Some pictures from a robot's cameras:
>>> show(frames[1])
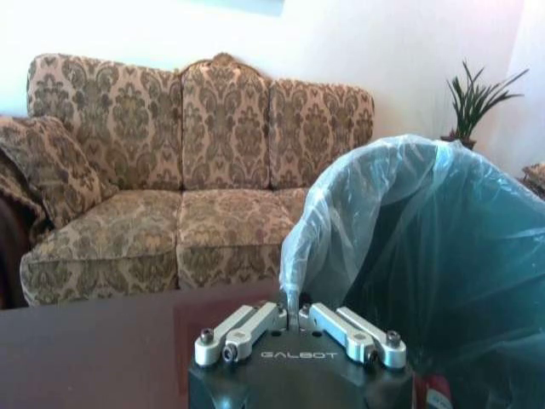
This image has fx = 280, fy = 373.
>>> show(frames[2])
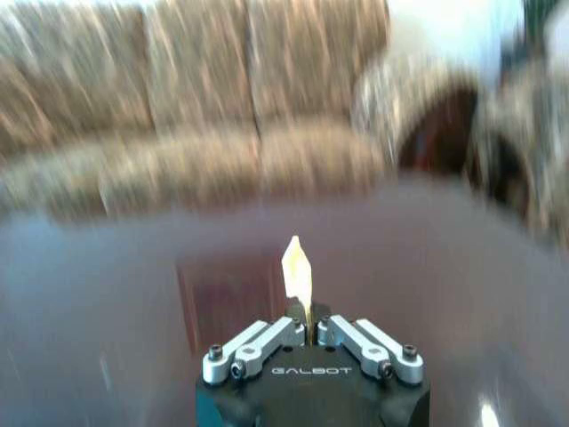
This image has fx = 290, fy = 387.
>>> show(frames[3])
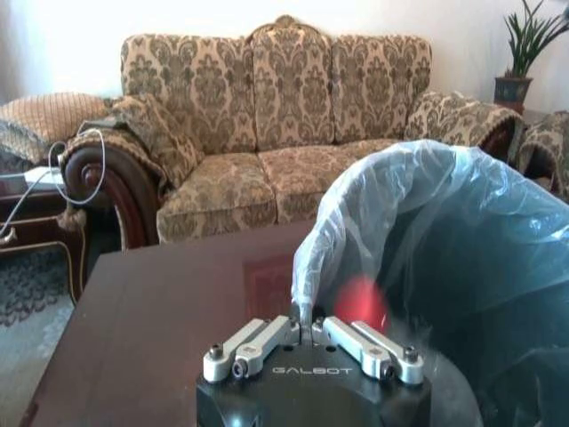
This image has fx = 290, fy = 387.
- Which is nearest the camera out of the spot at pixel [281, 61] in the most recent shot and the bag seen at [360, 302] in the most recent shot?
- The bag seen at [360, 302] in the most recent shot.
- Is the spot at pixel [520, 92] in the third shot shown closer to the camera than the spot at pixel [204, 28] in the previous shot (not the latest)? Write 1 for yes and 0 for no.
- 0
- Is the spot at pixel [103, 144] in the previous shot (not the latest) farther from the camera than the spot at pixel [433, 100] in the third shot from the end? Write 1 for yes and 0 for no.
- 0
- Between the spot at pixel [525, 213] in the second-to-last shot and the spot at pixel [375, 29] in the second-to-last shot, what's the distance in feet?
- 3.3 feet.
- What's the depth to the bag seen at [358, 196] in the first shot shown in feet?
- 0.9 feet.
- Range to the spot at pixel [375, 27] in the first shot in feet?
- 7.0 feet.
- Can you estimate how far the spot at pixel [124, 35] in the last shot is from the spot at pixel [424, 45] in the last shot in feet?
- 6.5 feet.
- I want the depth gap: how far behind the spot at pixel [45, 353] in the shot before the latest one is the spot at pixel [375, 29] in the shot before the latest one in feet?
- 3.9 feet.
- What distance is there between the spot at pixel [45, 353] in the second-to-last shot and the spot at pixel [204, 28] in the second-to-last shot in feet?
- 4.7 feet.
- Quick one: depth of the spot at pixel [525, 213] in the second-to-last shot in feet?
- 3.0 feet.
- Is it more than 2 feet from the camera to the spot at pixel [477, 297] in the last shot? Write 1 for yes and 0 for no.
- 0
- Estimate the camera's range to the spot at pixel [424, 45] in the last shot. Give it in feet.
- 6.6 feet.
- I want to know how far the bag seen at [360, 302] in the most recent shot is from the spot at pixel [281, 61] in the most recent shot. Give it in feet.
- 5.7 feet.
